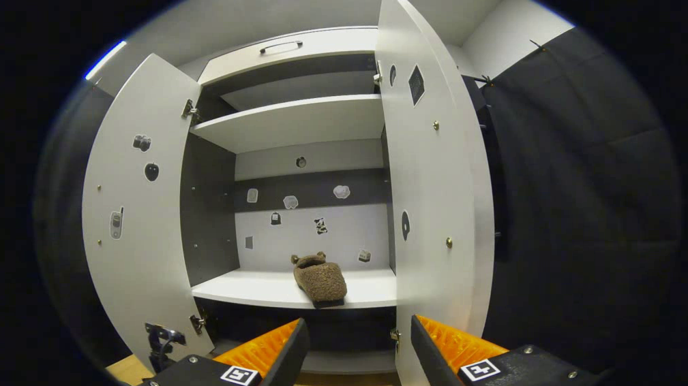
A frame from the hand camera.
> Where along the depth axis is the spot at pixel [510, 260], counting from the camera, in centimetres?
66.1
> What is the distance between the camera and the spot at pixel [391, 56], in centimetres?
24.7
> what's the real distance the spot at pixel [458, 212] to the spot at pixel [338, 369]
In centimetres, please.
46.9
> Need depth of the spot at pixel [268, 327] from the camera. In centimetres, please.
50.1
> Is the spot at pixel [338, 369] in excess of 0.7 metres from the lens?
no
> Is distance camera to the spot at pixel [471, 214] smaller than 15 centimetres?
yes
